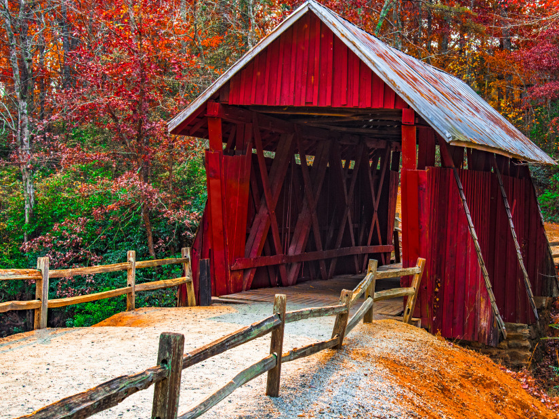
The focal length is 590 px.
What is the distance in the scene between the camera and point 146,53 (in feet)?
47.8

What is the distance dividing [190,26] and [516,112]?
13.6m

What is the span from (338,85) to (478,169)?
3.29 meters

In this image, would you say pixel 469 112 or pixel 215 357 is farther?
pixel 469 112

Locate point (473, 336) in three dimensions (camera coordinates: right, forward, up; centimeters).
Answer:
(284, 863, -185)

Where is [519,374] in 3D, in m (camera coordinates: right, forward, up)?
(3.49, 8.56, -2.40)

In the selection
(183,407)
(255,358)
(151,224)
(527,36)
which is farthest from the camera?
(527,36)

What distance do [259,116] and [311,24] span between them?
2.09m

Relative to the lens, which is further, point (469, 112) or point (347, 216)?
point (347, 216)

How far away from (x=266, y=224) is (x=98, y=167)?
9574 millimetres

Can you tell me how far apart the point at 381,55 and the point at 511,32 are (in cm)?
1947

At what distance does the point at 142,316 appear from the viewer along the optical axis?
9263 millimetres

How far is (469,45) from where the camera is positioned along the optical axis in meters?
25.5

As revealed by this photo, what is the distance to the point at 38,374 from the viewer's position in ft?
19.1

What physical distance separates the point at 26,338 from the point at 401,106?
19.5ft

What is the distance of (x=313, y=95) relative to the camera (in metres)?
9.22

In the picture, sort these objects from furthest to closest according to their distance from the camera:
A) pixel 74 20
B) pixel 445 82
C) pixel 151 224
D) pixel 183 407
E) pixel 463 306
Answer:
pixel 74 20, pixel 151 224, pixel 445 82, pixel 463 306, pixel 183 407

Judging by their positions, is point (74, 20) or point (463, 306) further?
point (74, 20)

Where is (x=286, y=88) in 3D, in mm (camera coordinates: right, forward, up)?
(109, 9436, 1934)

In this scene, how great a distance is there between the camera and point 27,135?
16.4 m

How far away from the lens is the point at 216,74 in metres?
19.6

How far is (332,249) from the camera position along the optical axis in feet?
45.2

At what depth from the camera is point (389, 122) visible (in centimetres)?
1190
